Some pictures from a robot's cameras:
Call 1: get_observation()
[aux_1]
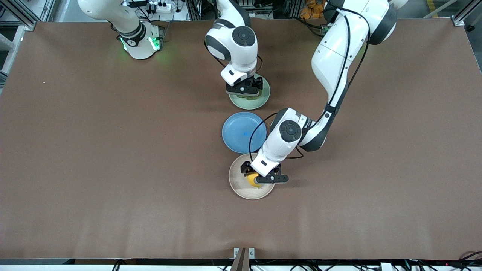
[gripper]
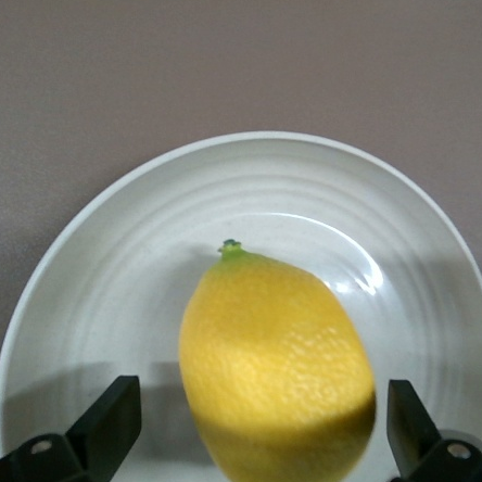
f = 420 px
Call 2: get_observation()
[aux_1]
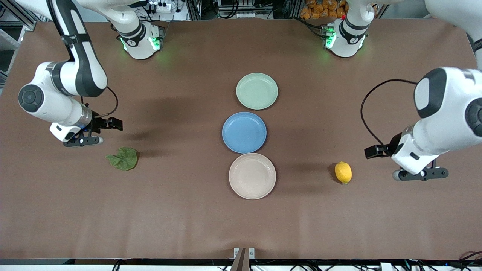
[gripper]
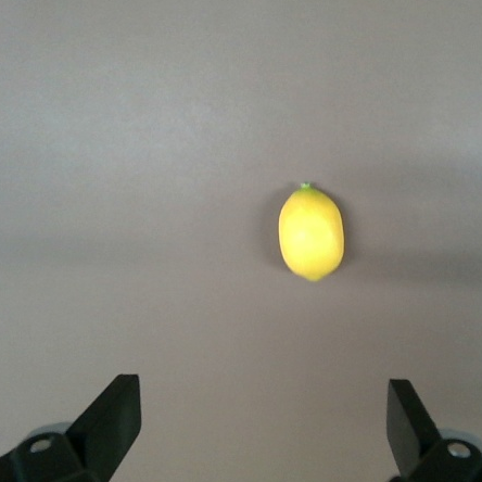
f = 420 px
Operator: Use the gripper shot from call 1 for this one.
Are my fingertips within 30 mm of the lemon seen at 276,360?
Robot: no
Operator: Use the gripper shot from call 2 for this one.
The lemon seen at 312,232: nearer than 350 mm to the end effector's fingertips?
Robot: yes
